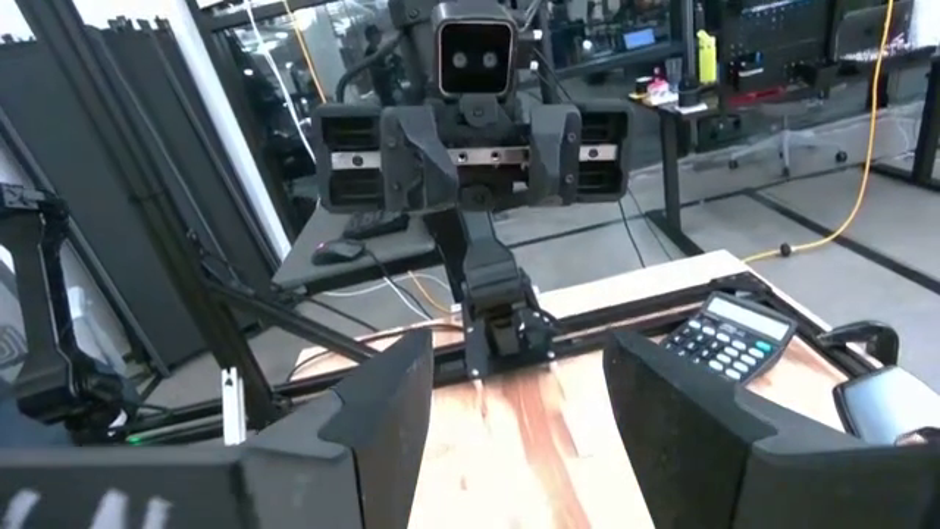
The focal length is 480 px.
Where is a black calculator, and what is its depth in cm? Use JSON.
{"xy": [732, 338], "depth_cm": 58.9}
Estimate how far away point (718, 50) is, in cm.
200.3
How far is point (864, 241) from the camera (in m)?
2.23
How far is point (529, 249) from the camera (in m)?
2.92
